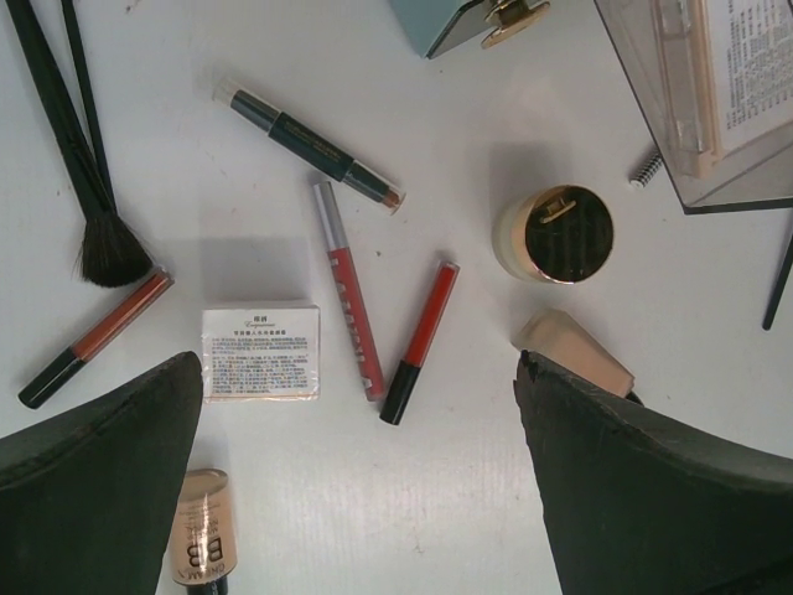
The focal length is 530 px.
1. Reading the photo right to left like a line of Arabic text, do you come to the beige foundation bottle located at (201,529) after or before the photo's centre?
after
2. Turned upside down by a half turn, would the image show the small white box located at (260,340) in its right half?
yes
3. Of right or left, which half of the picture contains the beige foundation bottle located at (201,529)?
left
